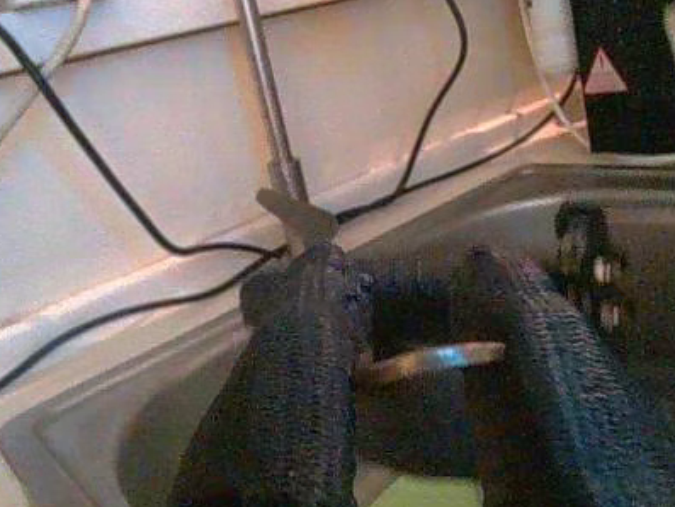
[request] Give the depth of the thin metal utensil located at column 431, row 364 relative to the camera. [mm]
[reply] It's roughly 82 mm from the lens.
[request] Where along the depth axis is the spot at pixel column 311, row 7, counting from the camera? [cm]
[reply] About 61.3 cm from the camera.
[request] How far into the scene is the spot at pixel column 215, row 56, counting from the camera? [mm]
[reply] 558 mm, roughly.
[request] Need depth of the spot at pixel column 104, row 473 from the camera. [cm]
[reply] Depth: 36.1 cm.
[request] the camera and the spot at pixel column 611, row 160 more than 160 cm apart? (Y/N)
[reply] N
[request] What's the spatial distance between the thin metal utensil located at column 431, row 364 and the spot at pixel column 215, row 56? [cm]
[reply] They're about 51.8 cm apart.
